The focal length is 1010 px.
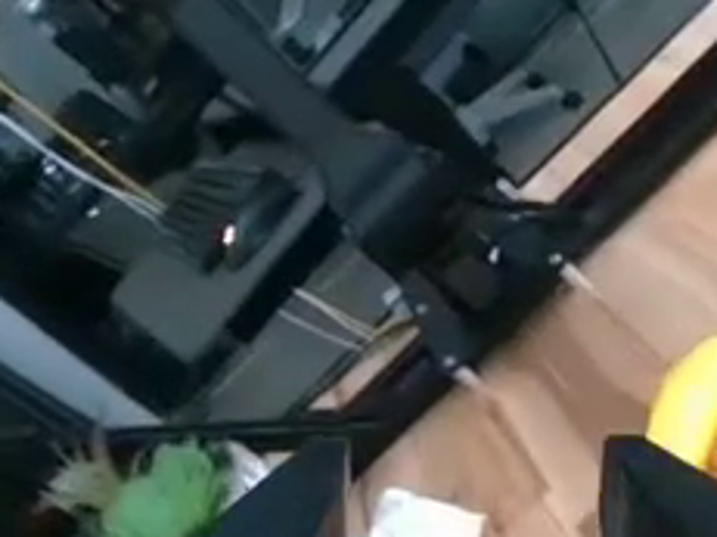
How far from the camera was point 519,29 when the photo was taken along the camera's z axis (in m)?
3.56

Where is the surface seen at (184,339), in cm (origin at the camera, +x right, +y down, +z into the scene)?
(-20.3, 8.5, 119.1)

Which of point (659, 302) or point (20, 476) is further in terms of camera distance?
point (20, 476)

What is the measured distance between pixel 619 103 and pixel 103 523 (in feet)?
1.79

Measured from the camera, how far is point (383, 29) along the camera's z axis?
115.4 centimetres

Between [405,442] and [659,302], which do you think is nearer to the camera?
[659,302]

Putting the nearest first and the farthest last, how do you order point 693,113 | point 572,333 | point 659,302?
point 659,302 → point 572,333 → point 693,113

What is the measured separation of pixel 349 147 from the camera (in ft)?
2.30

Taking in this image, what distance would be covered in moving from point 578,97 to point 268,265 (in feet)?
7.23

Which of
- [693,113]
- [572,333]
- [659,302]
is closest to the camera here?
[659,302]

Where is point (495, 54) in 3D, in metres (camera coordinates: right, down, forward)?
(0.481, -0.746, 3.537)

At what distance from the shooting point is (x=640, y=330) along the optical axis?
24.36 inches

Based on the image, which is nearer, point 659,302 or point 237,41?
point 659,302

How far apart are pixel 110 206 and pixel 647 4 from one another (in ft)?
6.73

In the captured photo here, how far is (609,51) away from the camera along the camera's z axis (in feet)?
10.79

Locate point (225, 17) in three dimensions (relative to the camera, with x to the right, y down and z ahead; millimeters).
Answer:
(-88, -167, 680)

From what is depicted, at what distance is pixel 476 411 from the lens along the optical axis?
701mm

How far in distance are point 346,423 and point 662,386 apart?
29.2cm

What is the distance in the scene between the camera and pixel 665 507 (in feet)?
0.28

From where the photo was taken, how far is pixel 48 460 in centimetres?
71.9

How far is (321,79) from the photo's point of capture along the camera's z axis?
3.845 feet

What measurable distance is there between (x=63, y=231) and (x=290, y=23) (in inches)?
97.06

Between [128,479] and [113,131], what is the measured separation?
10.203ft
